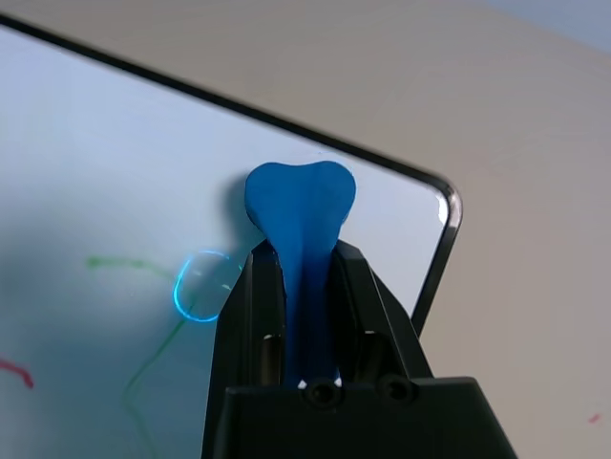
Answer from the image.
Q1. what is distance between the small blue eraser near (301,206) and point (267,366)
A1. 6.1 cm.

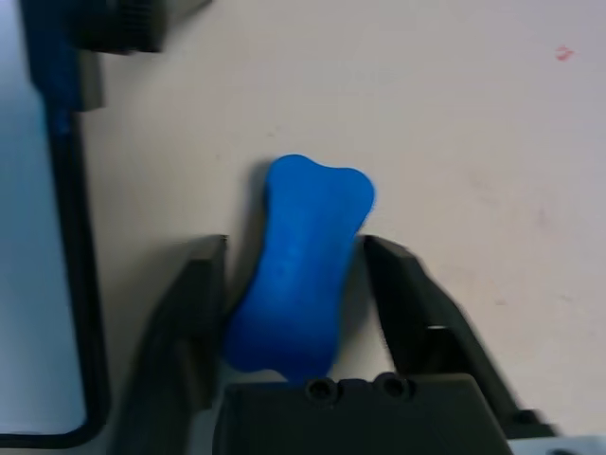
Q2. what is distance between point (499,80) and the eraser near (298,266)
A2. 12.7 cm.

